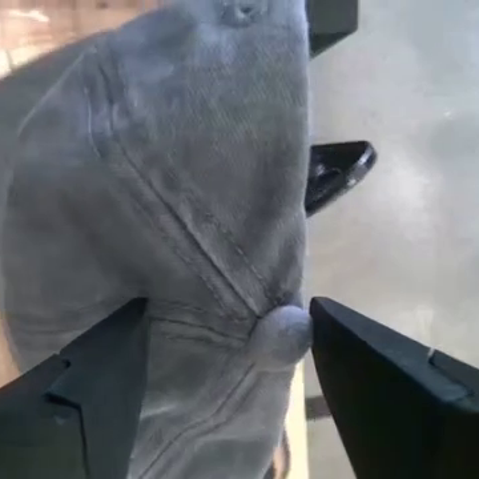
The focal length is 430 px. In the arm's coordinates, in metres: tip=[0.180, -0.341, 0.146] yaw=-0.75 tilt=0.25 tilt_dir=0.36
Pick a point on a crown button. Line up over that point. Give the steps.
Crown button: pixel (285, 330)
Going straight down, the gripper lands at: (234, 313)
Offset right in the picture ≈ 0.010 m
Offset up in the picture ≈ 0.000 m
Picture right, in the arm's axes = (cos(yaw), sin(yaw)) = (cos(-0.75), sin(-0.75)) = (0.732, -0.682)
Picture up, in the arm's axes = (-sin(yaw), cos(yaw)) = (0.682, 0.732)
Move = offset right × picture right + offset up × picture up = 0.010 × (0.732, -0.682) + 0.000 × (0.682, 0.732) = (0.007, -0.007) m
New position = tip + move = (0.180, -0.341) + (0.007, -0.007) = (0.187, -0.348) m
Length of the move = √(0.007² + (-0.007)²) = 0.010 m
Lined up before moving (within 0.02 m)? 0.010 < 0.02, so yes
